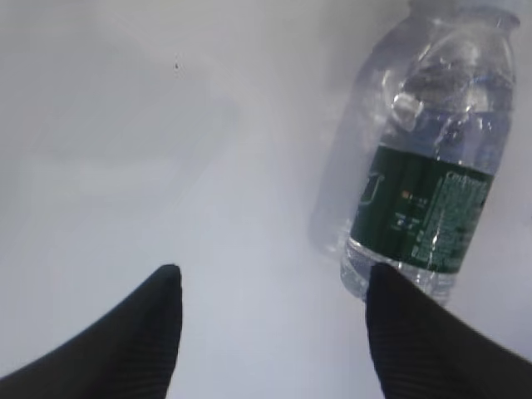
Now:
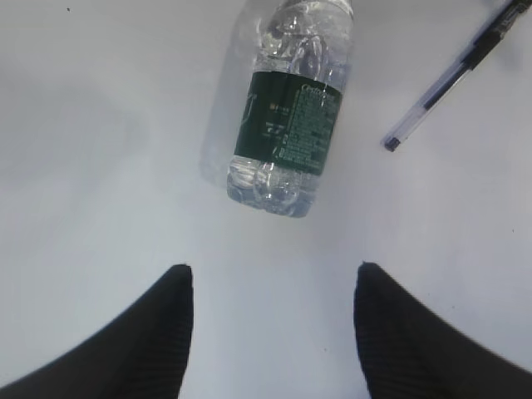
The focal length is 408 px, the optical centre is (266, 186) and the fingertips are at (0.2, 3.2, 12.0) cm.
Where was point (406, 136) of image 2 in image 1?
out of view
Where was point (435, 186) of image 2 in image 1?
out of view
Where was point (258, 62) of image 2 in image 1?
[385, 133]
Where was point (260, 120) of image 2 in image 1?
[388, 209]
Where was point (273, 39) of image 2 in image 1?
[407, 111]
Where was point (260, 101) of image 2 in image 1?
[389, 186]
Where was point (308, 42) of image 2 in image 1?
[454, 120]
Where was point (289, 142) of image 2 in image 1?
[425, 240]
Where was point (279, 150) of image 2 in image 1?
[412, 247]
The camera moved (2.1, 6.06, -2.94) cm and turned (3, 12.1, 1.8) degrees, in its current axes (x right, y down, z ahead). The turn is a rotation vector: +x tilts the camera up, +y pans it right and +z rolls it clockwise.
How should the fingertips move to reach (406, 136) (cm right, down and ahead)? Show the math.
Match in image 1: out of view, so can't triangulate
Depth ≈ 30.3 cm
Right of the camera = (x - centre x) × depth / focal length = (406 - 266) × 30.3 / 408 = 10.4 cm
Down from the camera = (y - centre y) × depth / focal length = (136 - 186) × 30.3 / 408 = -3.7 cm
Offset = (right, down, depth) - fingertips = (10.4, -3.7, 30.3) - (0.2, 3.2, 12.0) = (10.2, -6.9, 18.3) cm
Between the fingers? no
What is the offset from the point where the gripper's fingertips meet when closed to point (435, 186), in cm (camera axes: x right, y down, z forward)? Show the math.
Match in image 1: out of view, so can't triangulate
Depth ≈ 30.8 cm
Right of the camera = (x - centre x) × depth / focal length = (435 - 266) × 30.8 / 408 = 12.8 cm
Down from the camera = (y - centre y) × depth / focal length = (186 - 186) × 30.8 / 408 = 0.0 cm
Offset = (right, down, depth) - fingertips = (12.8, 0.0, 30.8) - (0.2, 3.2, 12.0) = (12.6, -3.2, 18.8) cm
Between the fingers? no
